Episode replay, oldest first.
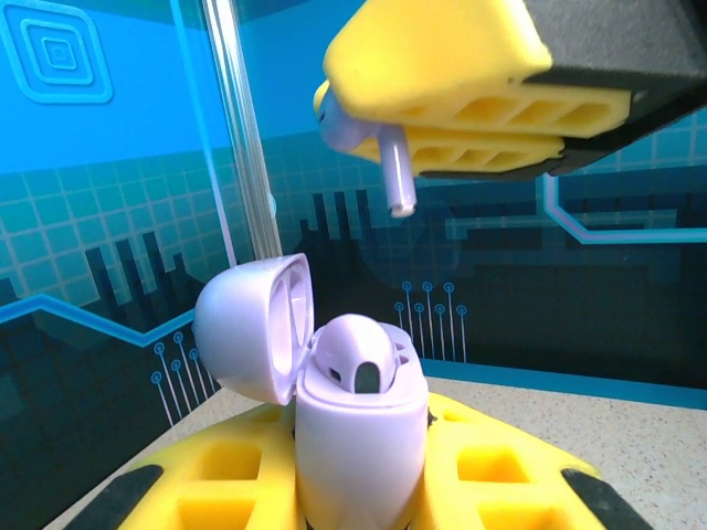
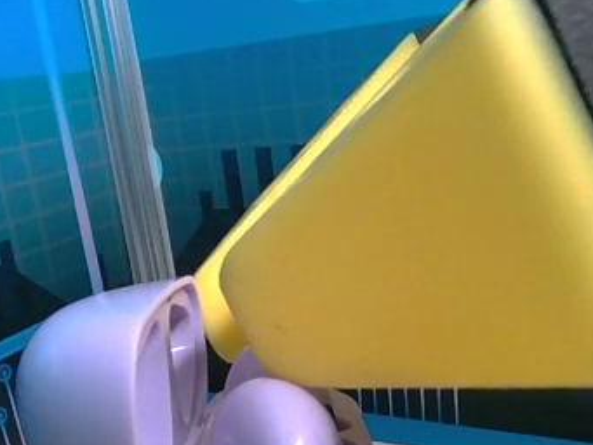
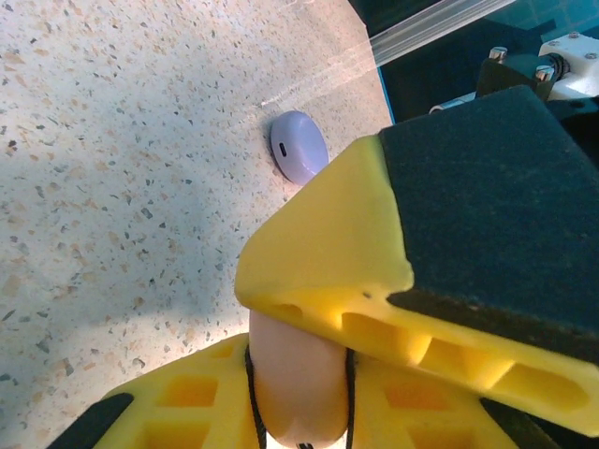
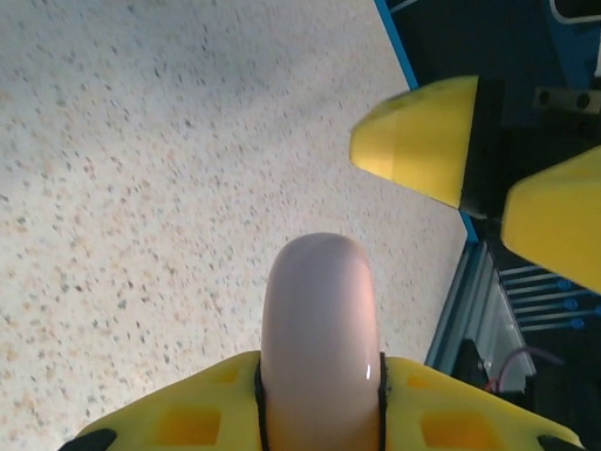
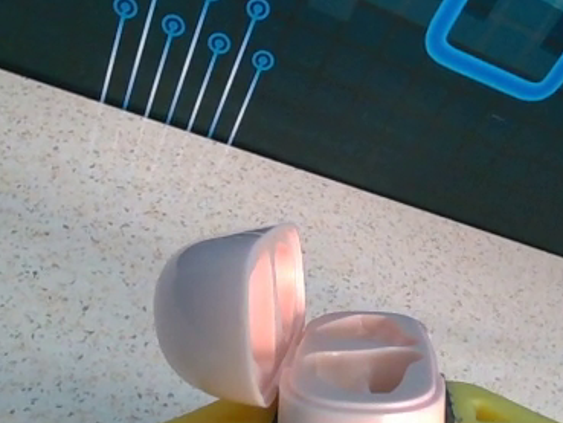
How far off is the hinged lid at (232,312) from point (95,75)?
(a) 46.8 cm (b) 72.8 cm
a
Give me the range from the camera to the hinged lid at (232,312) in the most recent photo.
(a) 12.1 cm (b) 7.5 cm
b
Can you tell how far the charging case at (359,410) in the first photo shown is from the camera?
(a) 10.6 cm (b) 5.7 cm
b
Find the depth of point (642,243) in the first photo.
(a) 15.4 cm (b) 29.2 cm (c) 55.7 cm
c
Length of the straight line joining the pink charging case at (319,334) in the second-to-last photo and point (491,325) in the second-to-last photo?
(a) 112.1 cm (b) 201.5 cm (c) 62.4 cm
c
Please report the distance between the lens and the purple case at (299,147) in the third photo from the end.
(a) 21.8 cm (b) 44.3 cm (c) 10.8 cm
a
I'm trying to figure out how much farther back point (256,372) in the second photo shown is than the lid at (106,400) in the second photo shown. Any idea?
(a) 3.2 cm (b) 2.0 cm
b
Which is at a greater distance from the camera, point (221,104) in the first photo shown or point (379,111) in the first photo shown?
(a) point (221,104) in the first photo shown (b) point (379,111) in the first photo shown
a
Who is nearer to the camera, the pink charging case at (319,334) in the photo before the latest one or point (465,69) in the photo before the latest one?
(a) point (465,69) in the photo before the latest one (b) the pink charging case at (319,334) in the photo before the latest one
b
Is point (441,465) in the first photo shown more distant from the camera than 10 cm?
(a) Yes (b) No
b
